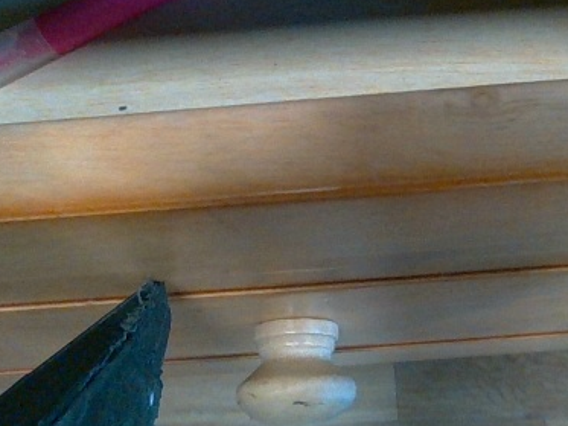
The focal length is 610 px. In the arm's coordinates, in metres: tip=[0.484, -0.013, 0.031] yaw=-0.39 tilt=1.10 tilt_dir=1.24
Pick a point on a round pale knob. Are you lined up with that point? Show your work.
Round pale knob: at (297, 368)
Going straight down, the gripper lands at: (403, 292)
Gap right in the image ≈ -0.020 m
Gap up in the image ≈ -0.008 m
Image right, in the arm's axes = (cos(yaw), sin(yaw)) = (cos(-0.39), sin(-0.39)) = (0.925, -0.380)
Image up, in the arm's axes = (-sin(yaw), cos(yaw)) = (0.380, 0.925)
Move = gap right · image right + gap up · image up = -0.020 · (0.925, -0.380) + (-0.008) · (0.380, 0.925) = (-0.022, 0.000) m
Goal = tip + move = (0.484, -0.013) + (-0.022, 0.000) = (0.462, -0.013) m
Length of the move = √((-0.022)² + 0.000²) = 0.022 m
Lined up (within 0.02 m)? 0.022 ≥ 0.02, so no
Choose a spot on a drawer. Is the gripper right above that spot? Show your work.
Drawer: at (355, 151)
Going straight down, the gripper lands at: (403, 292)
Gap right in the image ≈ -0.005 m
Gap up in the image ≈ 0.006 m
Image right, in the arm's axes = (cos(yaw), sin(yaw)) = (cos(-0.39), sin(-0.39)) = (0.925, -0.380)
Image up, in the arm's axes = (-sin(yaw), cos(yaw)) = (0.380, 0.925)
Move = gap right · image right + gap up · image up = -0.005 · (0.925, -0.380) + 0.006 · (0.380, 0.925) = (-0.002, 0.007) m
Goal = tip + move = (0.484, -0.013) + (-0.002, 0.007) = (0.482, -0.006) m
Length of the move = √((-0.002)² + 0.007²) = 0.007 m
Lined up (within 0.02 m)? 0.007 < 0.02, so yes
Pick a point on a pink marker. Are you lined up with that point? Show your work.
Pink marker: at (119, 2)
Going straight down, the gripper lands at: (403, 292)
Gap right in the image ≈ -0.093 m
Gap up in the image ≈ 0.116 m
Image right, in the arm's axes = (cos(yaw), sin(yaw)) = (cos(-0.39), sin(-0.39)) = (0.925, -0.380)
Image up, in the arm's axes = (-sin(yaw), cos(yaw)) = (0.380, 0.925)
Move = gap right · image right + gap up · image up = -0.093 · (0.925, -0.380) + 0.116 · (0.380, 0.925) = (-0.042, 0.143) m
Goal = tip + move = (0.484, -0.013) + (-0.042, 0.143) = (0.442, 0.130) m
Length of the move = √((-0.042)² + 0.143²) = 0.149 m
Lined up (within 0.02 m)? 0.149 ≥ 0.02, so no
